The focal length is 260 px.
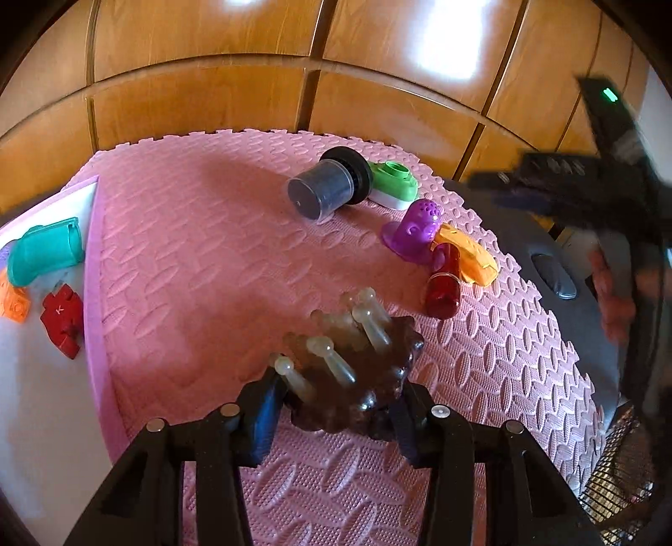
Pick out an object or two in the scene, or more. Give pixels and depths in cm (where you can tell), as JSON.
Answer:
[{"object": "black lid", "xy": [360, 174], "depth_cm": 20.1}, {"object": "purple perforated toy", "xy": [413, 230], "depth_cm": 20.0}, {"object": "wooden panelled wall", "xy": [209, 95], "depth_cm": 27.4}, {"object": "pink foam mat", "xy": [209, 251], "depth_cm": 16.4}, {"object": "red cylinder", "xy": [443, 285], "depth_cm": 16.3}, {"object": "teal tube", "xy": [45, 251]}]

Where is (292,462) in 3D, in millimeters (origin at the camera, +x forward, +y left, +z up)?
(97, 19, -76)

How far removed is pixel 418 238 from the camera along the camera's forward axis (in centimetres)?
20.2

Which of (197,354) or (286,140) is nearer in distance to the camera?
(197,354)

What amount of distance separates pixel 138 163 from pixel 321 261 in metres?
0.28

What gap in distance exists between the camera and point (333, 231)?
0.21 meters

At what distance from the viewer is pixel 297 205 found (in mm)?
199

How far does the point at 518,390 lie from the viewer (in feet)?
0.48

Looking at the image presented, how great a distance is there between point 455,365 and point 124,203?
12.31 inches

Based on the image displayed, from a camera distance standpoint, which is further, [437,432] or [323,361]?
[323,361]

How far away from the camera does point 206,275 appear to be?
0.495 feet

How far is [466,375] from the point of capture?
148 mm

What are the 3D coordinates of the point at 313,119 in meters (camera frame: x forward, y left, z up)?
(0.364, 0.035, 0.292)

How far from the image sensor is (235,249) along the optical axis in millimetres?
171

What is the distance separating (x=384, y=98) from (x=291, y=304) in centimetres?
41.8

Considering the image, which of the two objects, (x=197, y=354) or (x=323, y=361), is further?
(x=197, y=354)

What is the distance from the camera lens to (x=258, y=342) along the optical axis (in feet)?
0.43

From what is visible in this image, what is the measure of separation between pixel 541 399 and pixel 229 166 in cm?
37.6
